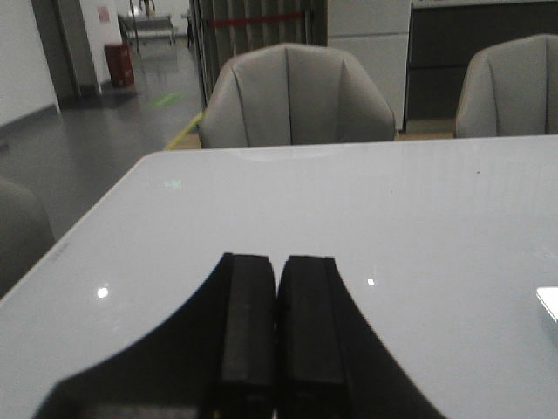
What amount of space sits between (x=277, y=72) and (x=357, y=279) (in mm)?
827

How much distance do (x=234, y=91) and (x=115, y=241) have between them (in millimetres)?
652

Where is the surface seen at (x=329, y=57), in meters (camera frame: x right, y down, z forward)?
(0.132, -0.356, 1.148)

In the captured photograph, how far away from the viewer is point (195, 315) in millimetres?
87

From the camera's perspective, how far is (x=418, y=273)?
46.8 centimetres

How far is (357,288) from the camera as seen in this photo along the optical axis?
448mm

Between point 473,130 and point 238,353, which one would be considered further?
point 473,130

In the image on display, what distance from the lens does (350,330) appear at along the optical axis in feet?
0.281

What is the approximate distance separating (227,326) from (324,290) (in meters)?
0.026

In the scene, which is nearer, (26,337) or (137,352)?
(137,352)

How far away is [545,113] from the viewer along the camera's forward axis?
1.038 meters

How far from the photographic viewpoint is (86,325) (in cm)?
42.2

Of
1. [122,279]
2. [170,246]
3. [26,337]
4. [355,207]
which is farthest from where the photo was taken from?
[355,207]

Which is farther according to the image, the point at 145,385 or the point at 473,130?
the point at 473,130

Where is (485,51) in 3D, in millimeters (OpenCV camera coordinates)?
(508, -341, 1066)

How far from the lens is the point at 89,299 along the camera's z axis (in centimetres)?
46.1

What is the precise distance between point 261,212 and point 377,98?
59.3 cm

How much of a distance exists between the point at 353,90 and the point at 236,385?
43.41 inches

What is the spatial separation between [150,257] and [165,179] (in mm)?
270

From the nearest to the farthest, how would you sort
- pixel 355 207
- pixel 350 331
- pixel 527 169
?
1. pixel 350 331
2. pixel 355 207
3. pixel 527 169

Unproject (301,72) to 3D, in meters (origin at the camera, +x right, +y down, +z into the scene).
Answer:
(0.059, -0.320, 1.170)

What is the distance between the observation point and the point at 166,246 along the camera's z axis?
1.826 ft

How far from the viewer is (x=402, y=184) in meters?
0.700
